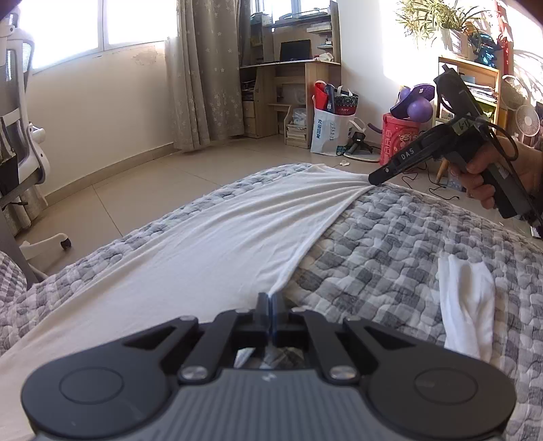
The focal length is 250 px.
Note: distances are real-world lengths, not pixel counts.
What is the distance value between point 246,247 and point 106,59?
2170 mm

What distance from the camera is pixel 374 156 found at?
65.56 inches

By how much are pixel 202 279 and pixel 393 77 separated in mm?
1840

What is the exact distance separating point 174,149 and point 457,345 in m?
2.314

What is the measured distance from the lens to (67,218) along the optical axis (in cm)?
121.7

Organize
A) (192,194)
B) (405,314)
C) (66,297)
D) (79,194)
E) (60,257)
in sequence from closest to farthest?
(405,314), (66,297), (60,257), (192,194), (79,194)

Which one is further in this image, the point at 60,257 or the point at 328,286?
the point at 60,257

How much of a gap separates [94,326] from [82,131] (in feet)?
6.707

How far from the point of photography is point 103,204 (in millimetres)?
1325

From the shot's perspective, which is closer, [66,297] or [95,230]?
[66,297]

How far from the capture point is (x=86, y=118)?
4.661 ft

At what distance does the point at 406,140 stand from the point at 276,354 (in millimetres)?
1630

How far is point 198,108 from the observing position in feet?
6.002

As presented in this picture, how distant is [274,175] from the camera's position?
362 mm

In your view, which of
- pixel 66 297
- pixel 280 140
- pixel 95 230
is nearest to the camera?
pixel 66 297

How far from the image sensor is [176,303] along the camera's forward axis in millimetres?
172

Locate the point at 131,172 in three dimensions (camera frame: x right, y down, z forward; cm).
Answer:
(-108.4, -52.7, 175.1)

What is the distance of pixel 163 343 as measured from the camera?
71 mm

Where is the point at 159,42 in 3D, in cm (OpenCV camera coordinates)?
(-92.5, -166.8, 151.8)

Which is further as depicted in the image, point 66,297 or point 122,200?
point 122,200

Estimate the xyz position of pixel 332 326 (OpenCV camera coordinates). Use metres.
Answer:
(0.024, 0.032, 0.088)

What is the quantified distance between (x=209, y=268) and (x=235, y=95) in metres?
2.260

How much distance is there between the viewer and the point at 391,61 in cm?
125.9
